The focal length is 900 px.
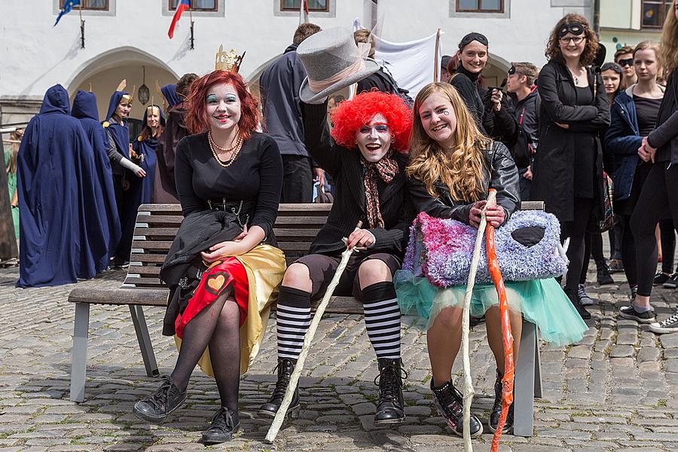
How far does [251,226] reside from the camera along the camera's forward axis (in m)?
4.12

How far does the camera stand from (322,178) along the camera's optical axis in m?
7.74

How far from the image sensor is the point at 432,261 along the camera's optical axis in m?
3.65

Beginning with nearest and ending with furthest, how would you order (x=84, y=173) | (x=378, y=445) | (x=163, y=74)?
(x=378, y=445)
(x=84, y=173)
(x=163, y=74)

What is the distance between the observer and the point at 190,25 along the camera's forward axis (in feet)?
62.5

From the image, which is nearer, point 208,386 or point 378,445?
point 378,445

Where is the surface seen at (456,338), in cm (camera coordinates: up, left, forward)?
(-46, -48, 366)

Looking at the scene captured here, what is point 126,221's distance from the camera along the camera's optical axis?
34.8ft

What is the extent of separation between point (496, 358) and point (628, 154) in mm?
3711

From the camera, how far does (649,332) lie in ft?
19.2

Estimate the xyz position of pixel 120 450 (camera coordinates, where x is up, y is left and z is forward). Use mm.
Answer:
(-878, 852, 3502)

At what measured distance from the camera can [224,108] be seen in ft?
13.7

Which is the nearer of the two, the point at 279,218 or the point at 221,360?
the point at 221,360

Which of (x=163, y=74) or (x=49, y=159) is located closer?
(x=49, y=159)

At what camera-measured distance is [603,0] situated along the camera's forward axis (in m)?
19.4

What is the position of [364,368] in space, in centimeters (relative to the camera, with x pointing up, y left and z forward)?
(-81, -14, 512)

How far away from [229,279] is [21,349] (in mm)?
2612

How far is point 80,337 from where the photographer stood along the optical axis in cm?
433

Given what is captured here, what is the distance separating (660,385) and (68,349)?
357 cm

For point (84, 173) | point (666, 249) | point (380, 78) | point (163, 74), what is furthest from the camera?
point (163, 74)

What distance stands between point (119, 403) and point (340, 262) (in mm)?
1279

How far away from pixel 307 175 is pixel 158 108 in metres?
4.47

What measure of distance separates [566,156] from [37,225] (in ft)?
18.7
